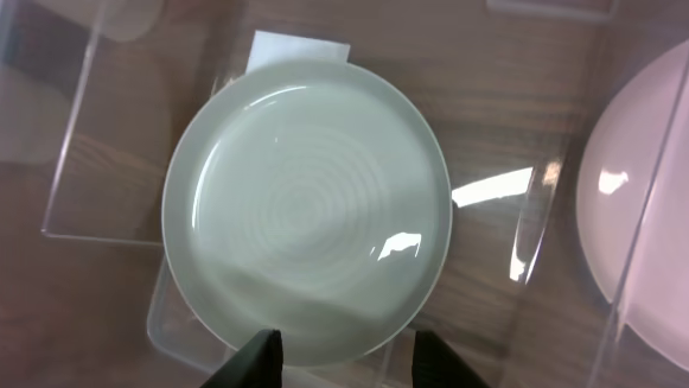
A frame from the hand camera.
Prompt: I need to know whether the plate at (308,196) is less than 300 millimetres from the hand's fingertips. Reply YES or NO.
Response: YES

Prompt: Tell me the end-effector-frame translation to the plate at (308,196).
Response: left: 21 millimetres, down: 23 millimetres and forward: 158 millimetres

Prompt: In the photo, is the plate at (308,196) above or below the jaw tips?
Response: above

